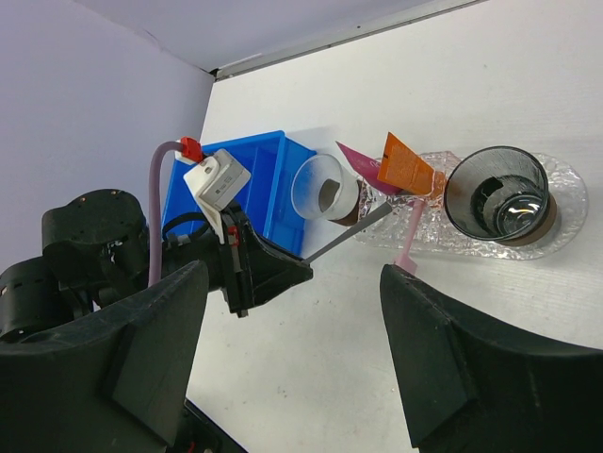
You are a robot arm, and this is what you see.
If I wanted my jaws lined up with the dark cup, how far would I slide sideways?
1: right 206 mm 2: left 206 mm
1
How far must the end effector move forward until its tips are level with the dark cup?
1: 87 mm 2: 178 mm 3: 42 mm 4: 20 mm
2
